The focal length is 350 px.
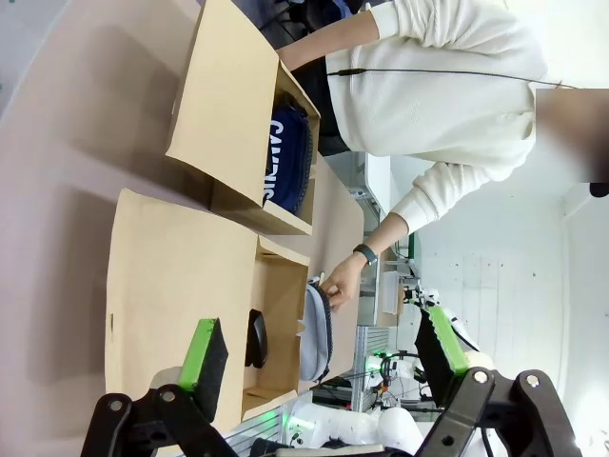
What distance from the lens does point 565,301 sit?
2661 mm

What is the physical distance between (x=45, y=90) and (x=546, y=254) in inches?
149.22

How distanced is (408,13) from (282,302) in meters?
0.659

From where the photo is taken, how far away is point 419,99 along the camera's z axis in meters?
0.757

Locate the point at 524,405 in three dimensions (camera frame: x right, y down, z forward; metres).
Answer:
(0.068, 0.053, 0.082)

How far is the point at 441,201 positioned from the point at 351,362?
0.656 metres

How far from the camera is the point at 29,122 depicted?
0.224 metres

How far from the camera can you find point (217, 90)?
32.7cm

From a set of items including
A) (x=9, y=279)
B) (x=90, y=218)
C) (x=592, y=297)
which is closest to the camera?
(x=9, y=279)

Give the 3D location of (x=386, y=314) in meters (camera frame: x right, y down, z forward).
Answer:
(0.555, 0.546, 2.240)

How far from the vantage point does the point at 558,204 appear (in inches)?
117.48

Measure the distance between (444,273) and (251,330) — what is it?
3.130 metres

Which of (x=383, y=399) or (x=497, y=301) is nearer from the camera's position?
(x=383, y=399)

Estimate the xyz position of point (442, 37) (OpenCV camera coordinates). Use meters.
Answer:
(0.306, -0.432, 0.635)

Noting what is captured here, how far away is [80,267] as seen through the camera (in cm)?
28.2

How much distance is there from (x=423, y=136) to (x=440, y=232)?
2847 mm

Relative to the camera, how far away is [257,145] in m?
0.425

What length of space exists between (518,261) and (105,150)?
3.586m

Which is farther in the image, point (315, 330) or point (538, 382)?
point (315, 330)

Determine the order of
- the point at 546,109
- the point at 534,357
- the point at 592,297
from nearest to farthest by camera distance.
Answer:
1. the point at 546,109
2. the point at 592,297
3. the point at 534,357

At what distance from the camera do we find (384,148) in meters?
0.898

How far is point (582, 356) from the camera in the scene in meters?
2.212

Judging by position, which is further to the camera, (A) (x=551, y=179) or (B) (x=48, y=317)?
(A) (x=551, y=179)
